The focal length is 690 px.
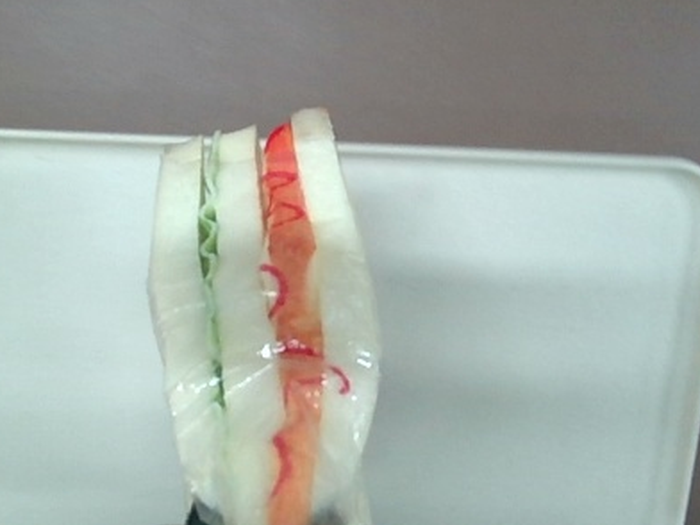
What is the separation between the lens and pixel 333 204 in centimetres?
16.3

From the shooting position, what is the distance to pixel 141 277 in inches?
12.82

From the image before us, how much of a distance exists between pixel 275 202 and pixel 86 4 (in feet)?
0.661

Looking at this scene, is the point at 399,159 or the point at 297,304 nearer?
the point at 297,304

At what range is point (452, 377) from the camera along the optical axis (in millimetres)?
346

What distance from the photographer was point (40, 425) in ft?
1.095

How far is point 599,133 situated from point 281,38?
0.156 m

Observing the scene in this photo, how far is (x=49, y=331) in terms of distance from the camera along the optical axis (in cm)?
32.6

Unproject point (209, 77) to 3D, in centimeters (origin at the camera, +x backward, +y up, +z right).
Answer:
(-31.4, 8.4, -6.4)

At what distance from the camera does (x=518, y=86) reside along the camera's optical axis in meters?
0.326

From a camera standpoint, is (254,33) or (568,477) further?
(568,477)

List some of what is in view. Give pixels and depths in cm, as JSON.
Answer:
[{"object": "tray", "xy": [552, 356], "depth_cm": 34.9}, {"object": "sandwich", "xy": [268, 375], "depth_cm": 13.8}]

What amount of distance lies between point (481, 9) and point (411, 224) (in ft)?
0.336

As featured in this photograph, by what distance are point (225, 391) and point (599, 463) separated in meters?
0.283

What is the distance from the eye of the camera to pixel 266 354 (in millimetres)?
140

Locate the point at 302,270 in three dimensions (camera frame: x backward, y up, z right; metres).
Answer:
(-0.152, -0.002, -0.010)

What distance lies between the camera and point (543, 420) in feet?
1.163

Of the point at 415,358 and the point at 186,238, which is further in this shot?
the point at 415,358
